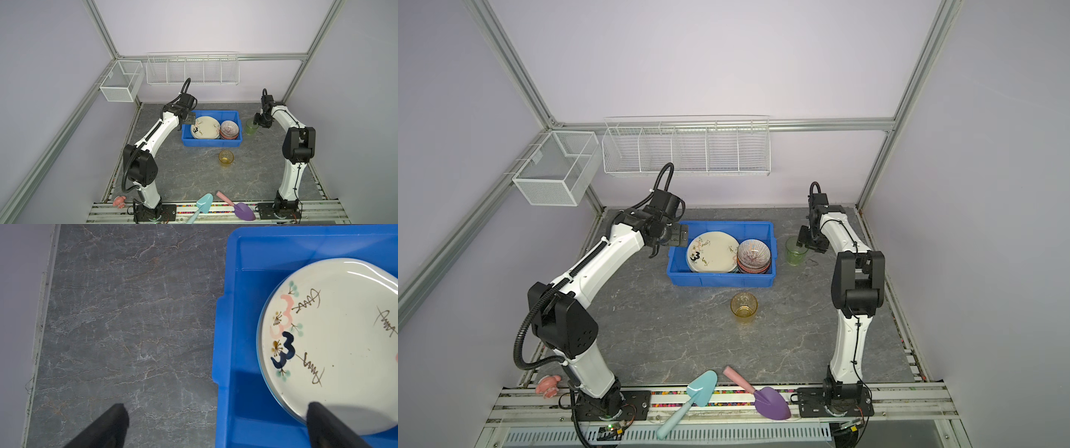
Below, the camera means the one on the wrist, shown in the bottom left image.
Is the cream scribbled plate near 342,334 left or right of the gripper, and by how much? Maybe 172 millimetres right.
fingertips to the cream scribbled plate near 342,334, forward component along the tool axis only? Estimated 137 millimetres.
